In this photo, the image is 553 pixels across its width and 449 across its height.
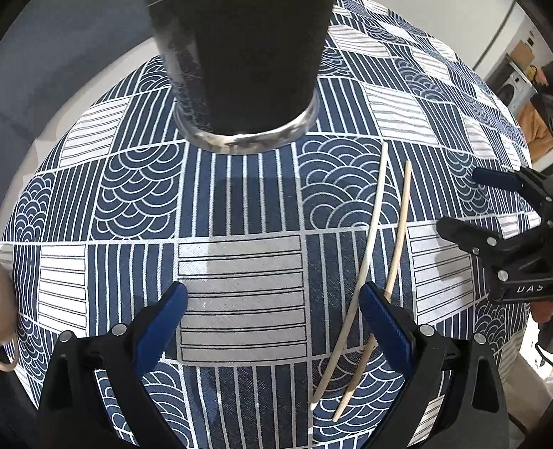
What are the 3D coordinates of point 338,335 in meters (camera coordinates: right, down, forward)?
(0.036, 0.064, 0.112)

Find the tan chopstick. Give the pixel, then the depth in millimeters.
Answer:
[398,241], 130 millimeters

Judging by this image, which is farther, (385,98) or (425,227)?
(385,98)

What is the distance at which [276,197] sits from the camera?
0.437 ft

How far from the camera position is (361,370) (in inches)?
4.16

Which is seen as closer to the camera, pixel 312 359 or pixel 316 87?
pixel 312 359

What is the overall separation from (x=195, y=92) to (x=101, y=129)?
128mm

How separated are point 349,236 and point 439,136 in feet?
0.53

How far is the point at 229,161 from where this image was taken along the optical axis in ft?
0.45

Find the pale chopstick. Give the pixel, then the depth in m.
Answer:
(366,255), 0.126 m

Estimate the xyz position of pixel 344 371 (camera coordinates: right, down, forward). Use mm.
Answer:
(41, 88, 106)

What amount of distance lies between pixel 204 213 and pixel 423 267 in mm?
151

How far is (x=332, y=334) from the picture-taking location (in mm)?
112

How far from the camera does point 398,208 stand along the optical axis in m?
0.14

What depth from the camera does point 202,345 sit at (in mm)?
105

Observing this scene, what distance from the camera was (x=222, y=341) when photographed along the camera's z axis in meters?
0.11

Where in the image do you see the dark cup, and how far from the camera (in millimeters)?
(238, 59), 78 millimeters

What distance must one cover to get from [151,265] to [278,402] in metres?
0.11

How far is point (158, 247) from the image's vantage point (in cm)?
11.9

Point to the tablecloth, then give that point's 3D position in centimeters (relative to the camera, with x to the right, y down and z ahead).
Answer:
(238, 277), at (-2.1, 2.9, 11.8)

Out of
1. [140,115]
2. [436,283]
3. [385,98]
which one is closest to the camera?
[436,283]
